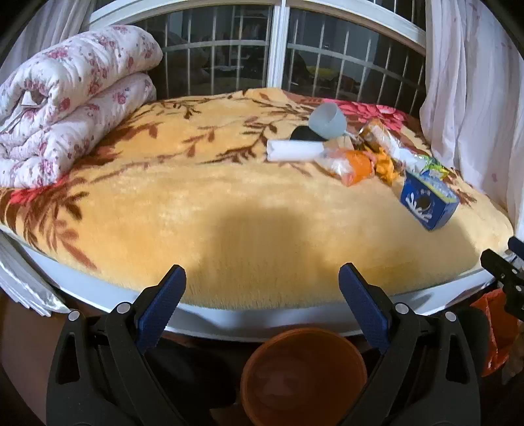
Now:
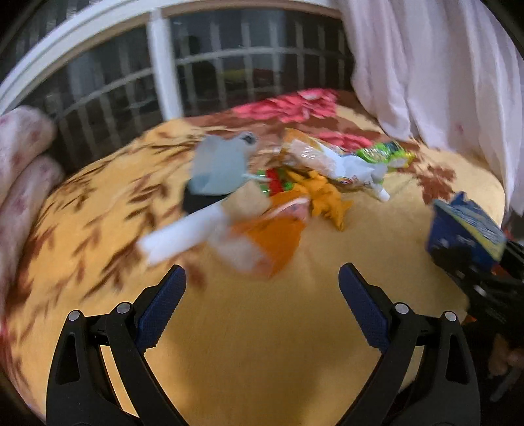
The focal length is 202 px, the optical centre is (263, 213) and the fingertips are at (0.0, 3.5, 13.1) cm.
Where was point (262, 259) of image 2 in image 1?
[350, 172]
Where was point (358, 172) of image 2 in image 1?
[407, 159]
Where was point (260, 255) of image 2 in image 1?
[350, 169]
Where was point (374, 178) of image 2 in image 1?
[416, 167]
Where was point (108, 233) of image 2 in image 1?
[223, 137]
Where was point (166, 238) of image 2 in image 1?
[287, 146]
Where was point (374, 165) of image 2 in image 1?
[418, 159]
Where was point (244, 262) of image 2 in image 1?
[340, 169]
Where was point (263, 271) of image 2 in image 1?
[347, 179]
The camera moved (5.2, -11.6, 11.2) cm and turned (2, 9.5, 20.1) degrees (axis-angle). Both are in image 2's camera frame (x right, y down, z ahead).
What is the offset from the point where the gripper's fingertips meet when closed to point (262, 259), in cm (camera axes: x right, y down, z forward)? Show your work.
Match in image 1: (350, 172)
Lens distortion: too large to triangulate
Depth: about 15.9 cm
Right of the camera = (x - centre x) * depth / focal length = (262 - 263) * 15.9 / 202 = -0.1 cm
Down from the camera = (y - centre y) * depth / focal length = (259 - 213) * 15.9 / 202 = 3.6 cm
From the fingertips = (right, down, depth) - fingertips = (-0.1, 3.6, 15.9) - (0.0, 3.5, 13.1) = (-0.1, 0.1, 2.8) cm
Would the fingertips close on that exact spot? no
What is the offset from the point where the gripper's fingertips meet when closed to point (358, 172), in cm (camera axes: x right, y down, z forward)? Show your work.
Match in image 1: (407, 159)
Lens distortion: too large to triangulate
Depth: about 22.6 cm
Right of the camera: about 11.7 cm
Down from the camera: about -5.0 cm
From the fingertips = (right, down, depth) - fingertips = (11.7, -5.0, 22.6) - (0.0, 3.5, 13.1) = (11.7, -8.5, 9.5) cm
Would the fingertips close on that exact spot? no
